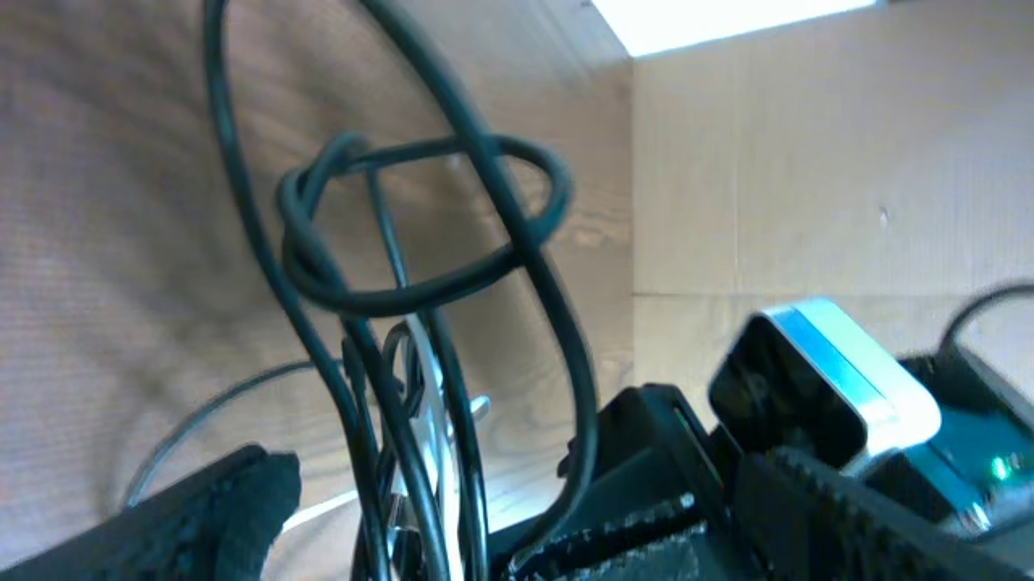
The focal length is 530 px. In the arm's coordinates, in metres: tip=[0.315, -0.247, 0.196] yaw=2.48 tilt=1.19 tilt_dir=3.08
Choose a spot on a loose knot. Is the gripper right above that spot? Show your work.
Loose knot: at (419, 210)
Spot straight below the gripper: (1, 405)
Gap right in the image ≈ 0.225 m
Gap up in the image ≈ 0.122 m
Image right, in the arm's axes = (cos(yaw), sin(yaw)) = (cos(2.48), sin(2.48)) = (-0.789, 0.614)
Image up, in the arm's axes = (-sin(yaw), cos(yaw)) = (-0.614, -0.789)
Move = gap right × image right + gap up × image up = 0.225 × (-0.789, 0.614) + 0.122 × (-0.614, -0.789) = (-0.252, 0.042) m
Goal = tip + move = (0.315, -0.247) + (-0.252, 0.042) = (0.063, -0.205) m
Distance to move = √((-0.252)² + 0.042²) = 0.255 m
Lined up (within 0.02 m)? 0.255 ≥ 0.02, so no
